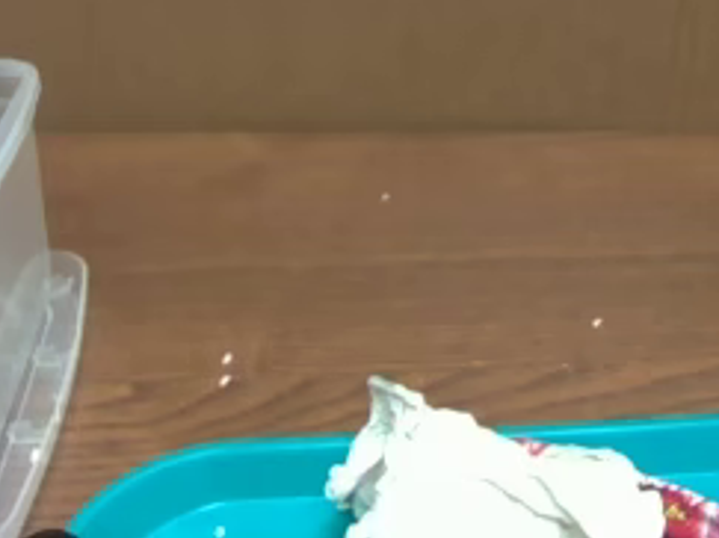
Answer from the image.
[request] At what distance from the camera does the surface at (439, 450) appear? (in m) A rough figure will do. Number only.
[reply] 0.28
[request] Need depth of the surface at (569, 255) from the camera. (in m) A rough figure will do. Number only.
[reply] 0.48
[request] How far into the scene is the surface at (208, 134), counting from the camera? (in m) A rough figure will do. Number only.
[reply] 0.61
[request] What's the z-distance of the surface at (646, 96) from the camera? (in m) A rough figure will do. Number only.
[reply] 0.60
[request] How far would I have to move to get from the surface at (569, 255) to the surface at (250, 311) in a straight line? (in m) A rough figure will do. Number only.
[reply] 0.16
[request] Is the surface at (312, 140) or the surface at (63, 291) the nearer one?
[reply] surface at (63, 291)
